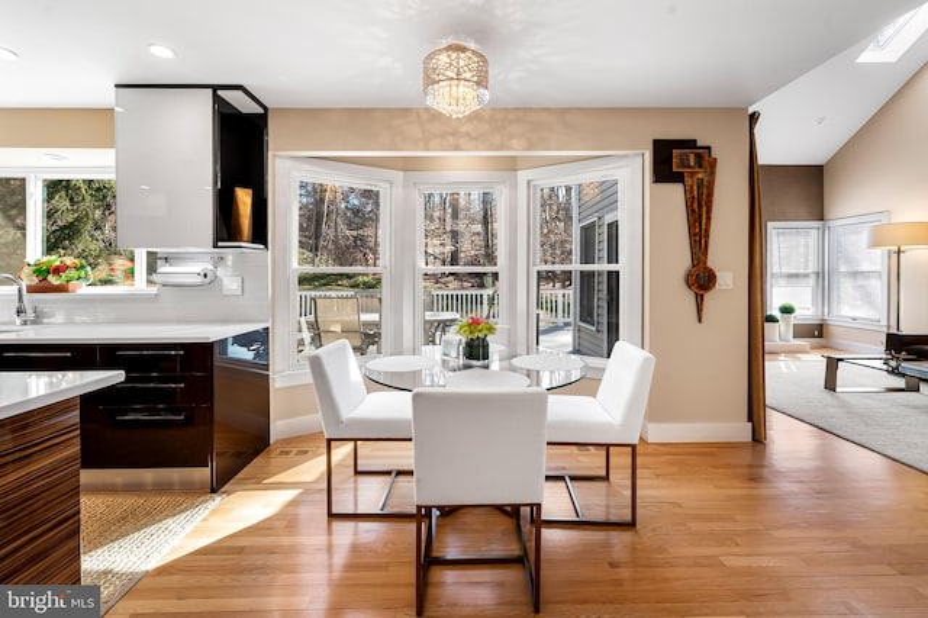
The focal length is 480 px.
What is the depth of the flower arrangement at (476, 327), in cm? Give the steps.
Edge pixels: (456, 328), (496, 326)
Physical size ~ 20.2 cm
Size in the image = sqrt((496 - 456)**2 + (328 - 326)**2) = 40 px
Depth = focal length * physical size / size in the image = 480 * 20.2 / 40 = 242.4 cm
